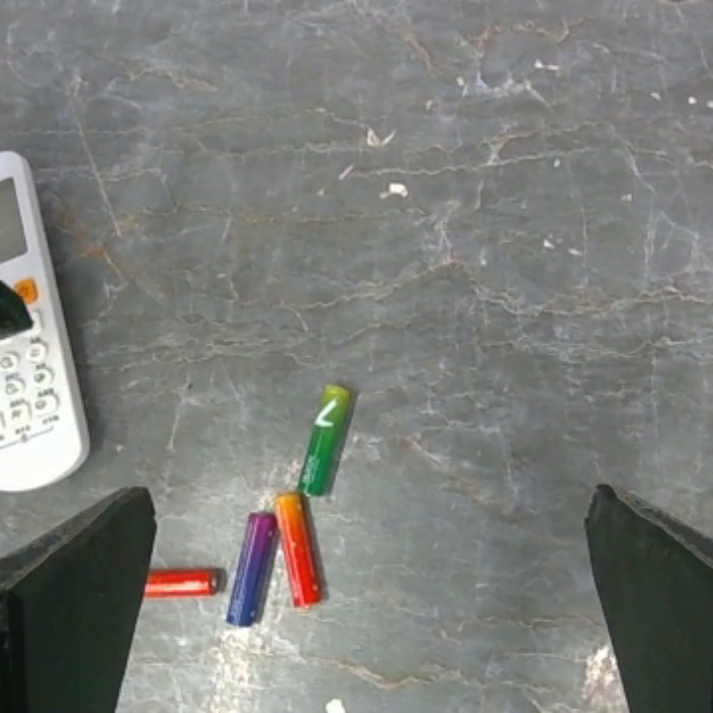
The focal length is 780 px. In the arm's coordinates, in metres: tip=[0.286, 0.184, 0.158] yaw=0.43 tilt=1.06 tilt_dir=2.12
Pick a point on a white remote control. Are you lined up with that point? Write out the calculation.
White remote control: pixel (20, 378)
Going straight down, the gripper lands at: (450, 521)
Gap right in the picture ≈ -0.169 m
Gap up in the picture ≈ 0.059 m
Picture right, in the arm's axes = (cos(yaw), sin(yaw)) = (cos(0.43), sin(0.43)) = (0.909, 0.417)
Picture up, in the arm's axes = (-sin(yaw), cos(yaw)) = (-0.417, 0.909)
Move = gap right × picture right + gap up × picture up = -0.169 × (0.909, 0.417) + 0.059 × (-0.417, 0.909) = (-0.178, -0.017) m
Goal = tip + move = (0.286, 0.184) + (-0.178, -0.017) = (0.108, 0.167) m
Length of the move = √((-0.178)² + (-0.017)²) = 0.179 m
Lined up (within 0.02 m)? 0.179 ≥ 0.02, so no
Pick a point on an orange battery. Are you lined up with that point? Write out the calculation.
Orange battery: pixel (290, 507)
Going straight down, the gripper lands at: (450, 521)
Gap right in the picture ≈ -0.060 m
Gap up in the picture ≈ 0.006 m
Picture right, in the arm's axes = (cos(yaw), sin(yaw)) = (cos(0.43), sin(0.43)) = (0.909, 0.417)
Picture up, in the arm's axes = (-sin(yaw), cos(yaw)) = (-0.417, 0.909)
Move = gap right × picture right + gap up × picture up = -0.060 × (0.909, 0.417) + 0.006 × (-0.417, 0.909) = (-0.057, -0.020) m
Goal = tip + move = (0.286, 0.184) + (-0.057, -0.020) = (0.229, 0.164) m
Length of the move = √((-0.057)² + (-0.020)²) = 0.060 m
Lined up (within 0.02 m)? 0.060 ≥ 0.02, so no
